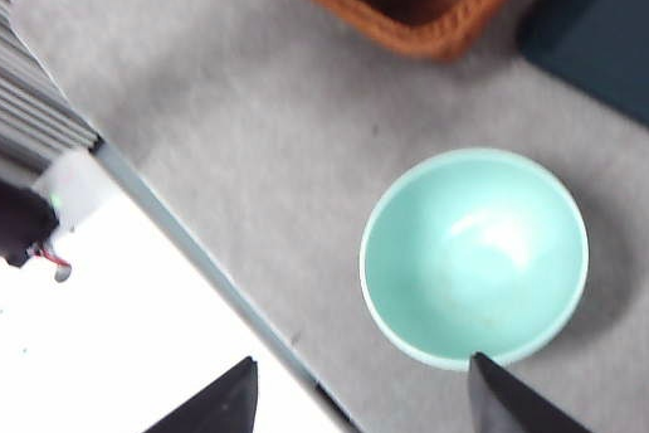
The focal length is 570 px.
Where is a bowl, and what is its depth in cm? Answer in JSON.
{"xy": [474, 251], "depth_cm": 34.8}
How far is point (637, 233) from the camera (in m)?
0.33
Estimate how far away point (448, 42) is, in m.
0.34
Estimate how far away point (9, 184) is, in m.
0.47
